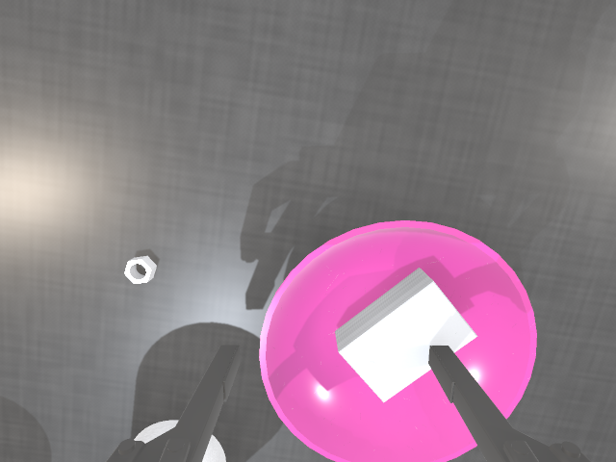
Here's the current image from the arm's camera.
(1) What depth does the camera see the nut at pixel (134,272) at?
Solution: about 0.183m
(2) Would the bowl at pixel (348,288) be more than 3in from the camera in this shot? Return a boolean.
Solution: true
